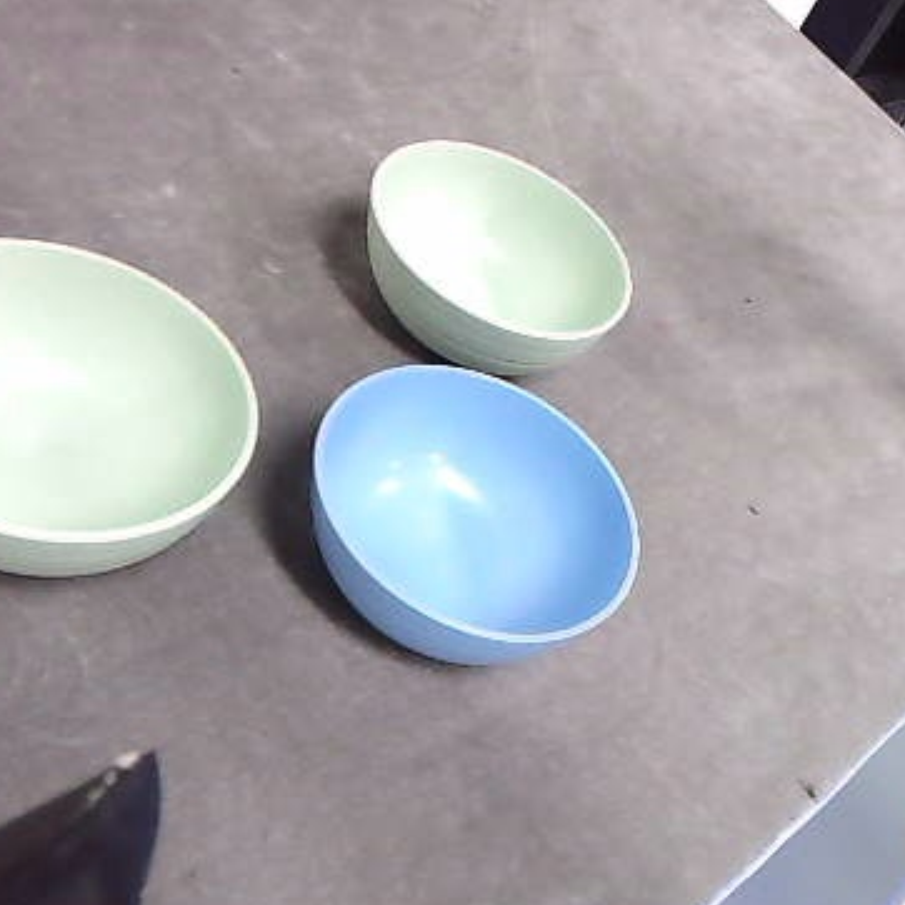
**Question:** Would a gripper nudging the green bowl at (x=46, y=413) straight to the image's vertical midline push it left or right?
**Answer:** right

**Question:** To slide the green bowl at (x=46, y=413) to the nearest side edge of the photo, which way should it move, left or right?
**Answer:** left

